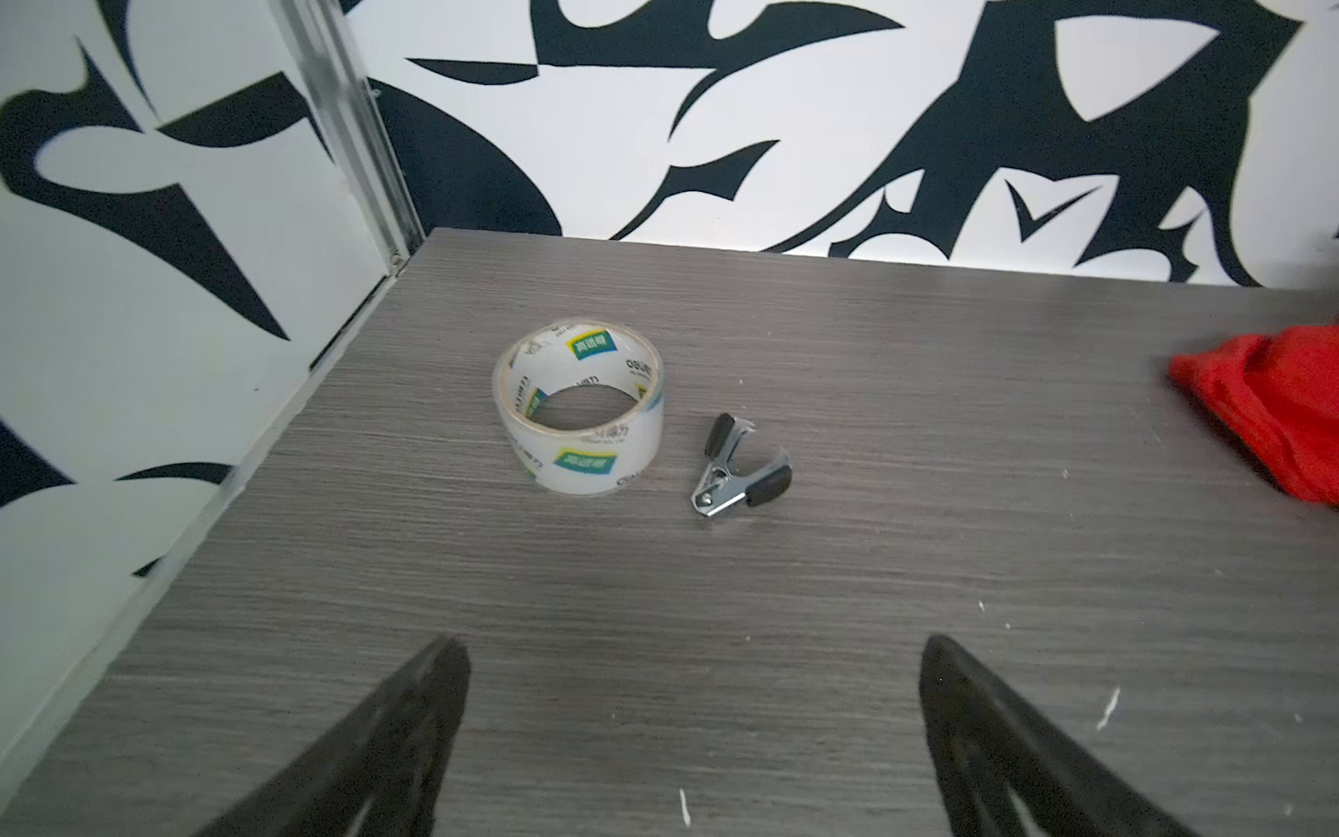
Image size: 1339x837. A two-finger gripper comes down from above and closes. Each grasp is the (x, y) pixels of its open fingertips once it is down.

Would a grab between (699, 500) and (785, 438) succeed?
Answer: No

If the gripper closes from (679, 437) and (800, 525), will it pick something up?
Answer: No

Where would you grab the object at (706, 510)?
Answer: [[683, 463], [808, 492]]

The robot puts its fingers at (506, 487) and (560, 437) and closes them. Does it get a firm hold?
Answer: Yes

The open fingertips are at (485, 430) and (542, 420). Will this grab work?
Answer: Yes

